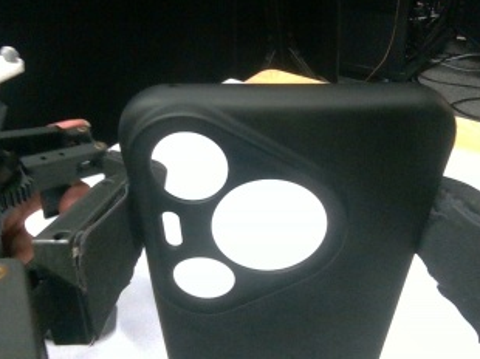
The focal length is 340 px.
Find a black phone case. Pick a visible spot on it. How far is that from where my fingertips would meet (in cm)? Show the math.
Where the fingertips would meet: at (268, 198), depth ≈ 11.2 cm
Black phone case: at (353, 140), depth ≈ 7.3 cm
Ahead = object depth - fingertip depth = 7.3 - 11.2 = -3.9 cm
Right of the fingertips ≈ 1.5 cm
Down from the fingertips ≈ -1.6 cm
Total distance = √(ahead² + right² + down²) = √((-3.9)² + 1.5² + (-1.6)²) = 4.5 cm
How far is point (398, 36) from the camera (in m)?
1.38
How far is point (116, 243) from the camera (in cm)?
7.9
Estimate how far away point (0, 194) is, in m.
0.17
